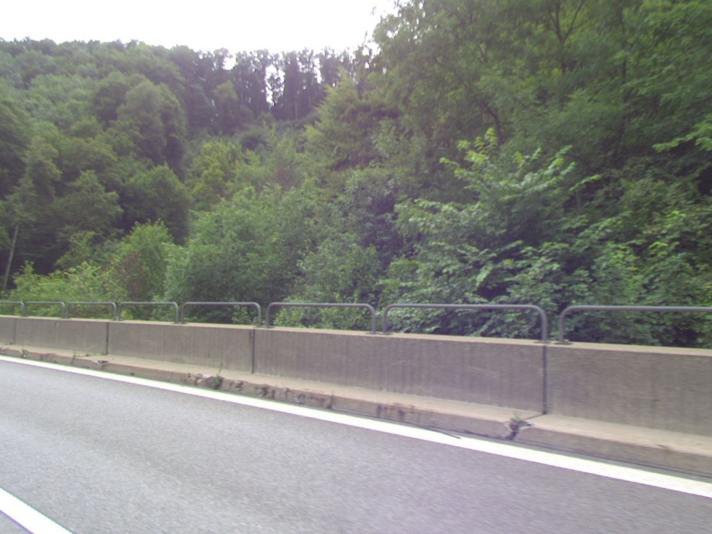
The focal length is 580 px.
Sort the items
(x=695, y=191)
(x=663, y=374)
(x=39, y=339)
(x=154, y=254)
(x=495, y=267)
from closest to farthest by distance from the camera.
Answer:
1. (x=663, y=374)
2. (x=495, y=267)
3. (x=695, y=191)
4. (x=39, y=339)
5. (x=154, y=254)

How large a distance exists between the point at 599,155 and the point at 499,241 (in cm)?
471

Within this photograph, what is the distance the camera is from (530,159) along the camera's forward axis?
40.2 feet

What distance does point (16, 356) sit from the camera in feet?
46.0

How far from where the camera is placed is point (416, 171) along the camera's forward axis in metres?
20.5

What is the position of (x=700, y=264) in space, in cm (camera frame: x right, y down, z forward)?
(735, -6, 1209)

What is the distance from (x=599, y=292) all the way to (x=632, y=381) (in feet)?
19.8

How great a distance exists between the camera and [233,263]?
1188 inches

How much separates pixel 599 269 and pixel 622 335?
5.15ft

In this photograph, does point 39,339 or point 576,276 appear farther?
point 39,339

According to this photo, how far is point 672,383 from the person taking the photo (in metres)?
5.10

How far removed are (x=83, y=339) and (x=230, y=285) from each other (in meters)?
16.5

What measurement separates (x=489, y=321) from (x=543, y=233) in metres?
2.93

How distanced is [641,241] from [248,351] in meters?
8.83

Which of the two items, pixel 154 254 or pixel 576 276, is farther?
pixel 154 254

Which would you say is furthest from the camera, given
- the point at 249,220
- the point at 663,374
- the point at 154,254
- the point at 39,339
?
the point at 154,254

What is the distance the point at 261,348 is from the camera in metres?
9.21

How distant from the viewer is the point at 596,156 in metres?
15.6

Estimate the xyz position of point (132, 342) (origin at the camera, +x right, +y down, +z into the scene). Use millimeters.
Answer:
(-4490, 1474, 11932)

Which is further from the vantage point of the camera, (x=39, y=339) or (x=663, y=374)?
(x=39, y=339)

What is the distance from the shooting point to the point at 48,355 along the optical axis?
1364 centimetres

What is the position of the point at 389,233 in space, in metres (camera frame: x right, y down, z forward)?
(1.12, -1.06, 19.13)

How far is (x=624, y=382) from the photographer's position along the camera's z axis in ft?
17.5
